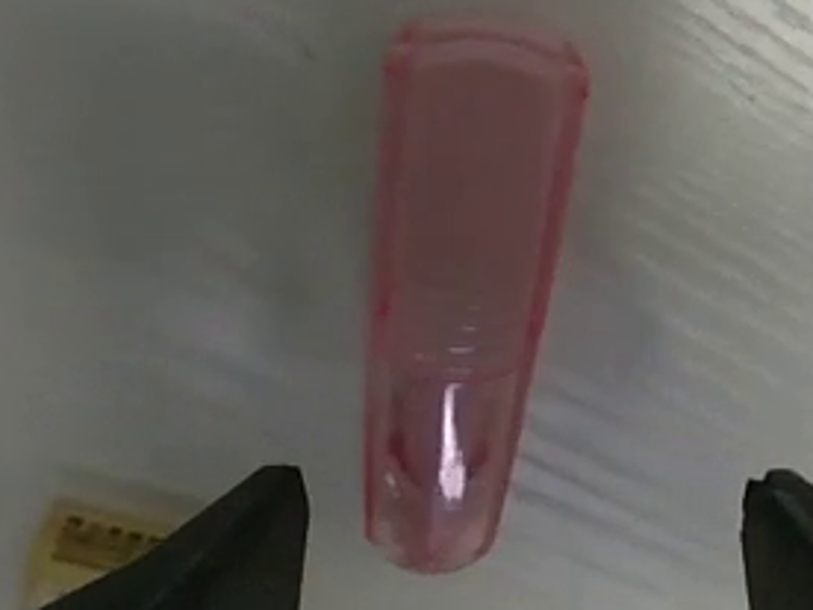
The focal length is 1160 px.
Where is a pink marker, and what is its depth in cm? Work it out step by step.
Location: (469, 275)
Edge pixels: (368, 293), (545, 307)
Size in the image = √((545 − 368)² + (307 − 293)²) = 178 px
Actual size ≈ 2.5 cm
Depth = focal length × actual size / size in the image = 1160 × 2.5 / 178 = 16.3 cm
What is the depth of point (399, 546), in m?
0.179
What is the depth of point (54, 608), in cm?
9.7
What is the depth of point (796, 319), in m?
0.177
